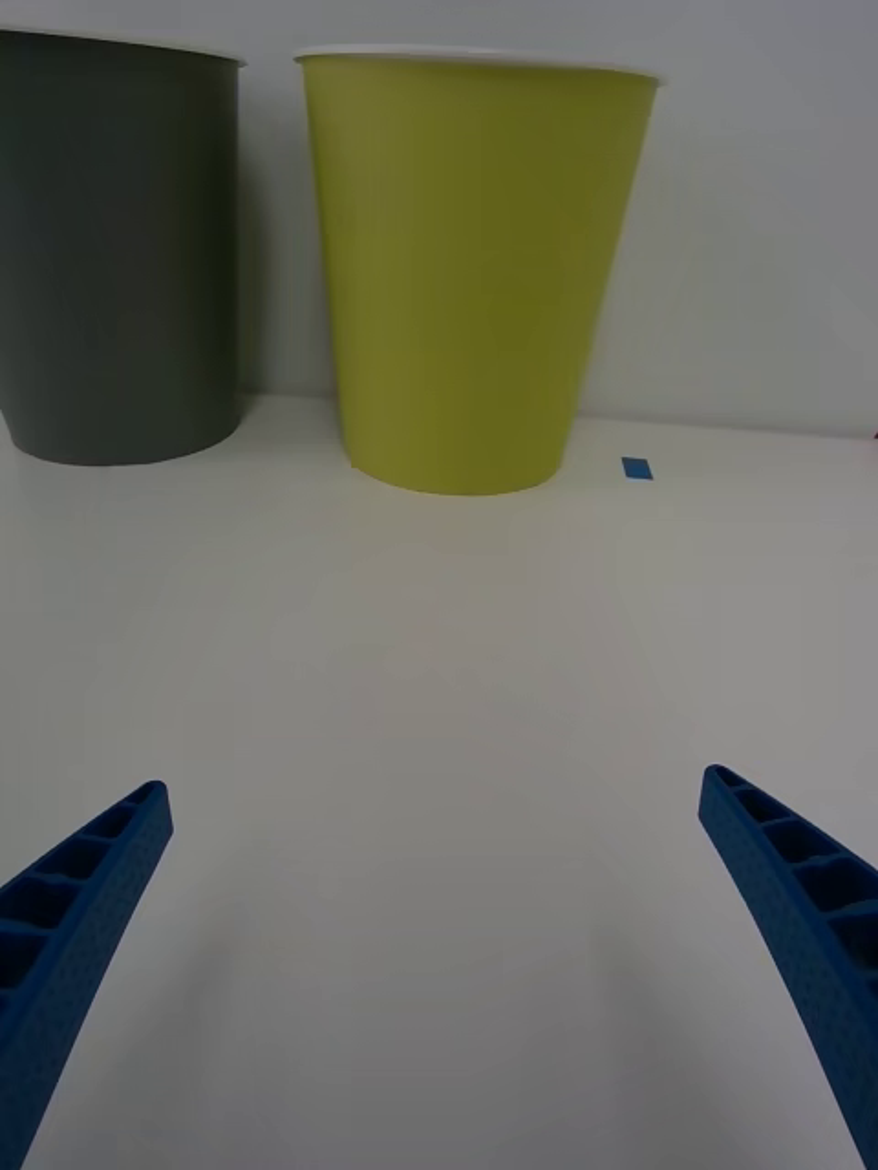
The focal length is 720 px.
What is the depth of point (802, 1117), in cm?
17.3
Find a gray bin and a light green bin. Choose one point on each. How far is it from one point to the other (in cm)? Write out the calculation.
Gray bin: at (117, 256), depth ≈ 40.5 cm
Light green bin: at (474, 275), depth ≈ 37.6 cm
Offset across the image ≈ 20.3 cm
Depth offset = 40.5 - 37.6 = 2.9 cm
Distance = √(offset across the image² + depth offset²) = √(20.3² + 2.9²) = 20.5 cm
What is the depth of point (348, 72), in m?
0.33
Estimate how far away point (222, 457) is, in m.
0.49
